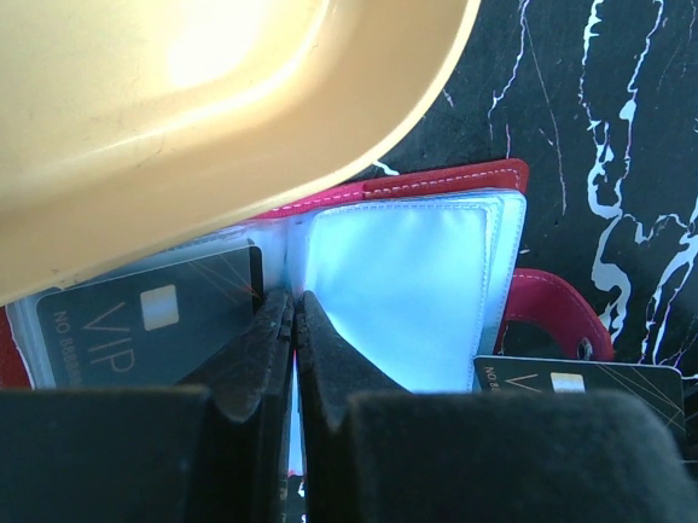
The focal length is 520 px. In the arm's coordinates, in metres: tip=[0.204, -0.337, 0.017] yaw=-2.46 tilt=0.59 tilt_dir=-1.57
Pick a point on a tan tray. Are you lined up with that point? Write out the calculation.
Tan tray: at (138, 88)
Going straight down, the gripper lands at: (292, 300)
Error right in the image: about -0.036 m
Error up in the image: about 0.062 m
Image right, in the arm's axes = (cos(yaw), sin(yaw)) = (cos(-2.46), sin(-2.46)) = (-0.777, -0.630)
Image up, in the arm's axes = (-sin(yaw), cos(yaw)) = (0.630, -0.777)
Move = error right * image right + error up * image up = -0.036 * (-0.777, -0.630) + 0.062 * (0.630, -0.777) = (0.067, -0.025) m
Target = tip + move = (0.204, -0.337) + (0.067, -0.025) = (0.271, -0.362) m
Length of the move = sqrt(0.067^2 + (-0.025)^2) = 0.072 m
Lined up (within 0.02 m)? 0.072 >= 0.02, so no
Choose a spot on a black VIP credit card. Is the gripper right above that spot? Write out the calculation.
Black VIP credit card: at (507, 375)
Going straight down, the gripper lands at: (292, 300)
Error right in the image: about 0.059 m
Error up in the image: about -0.024 m
Image right, in the arm's axes = (cos(yaw), sin(yaw)) = (cos(-2.46), sin(-2.46)) = (-0.777, -0.630)
Image up, in the arm's axes = (-sin(yaw), cos(yaw)) = (0.630, -0.777)
Move = error right * image right + error up * image up = 0.059 * (-0.777, -0.630) + (-0.024) * (0.630, -0.777) = (-0.061, -0.019) m
Target = tip + move = (0.204, -0.337) + (-0.061, -0.019) = (0.143, -0.356) m
Length of the move = sqrt((-0.061)^2 + (-0.019)^2) = 0.064 m
Lined up (within 0.02 m)? 0.064 >= 0.02, so no
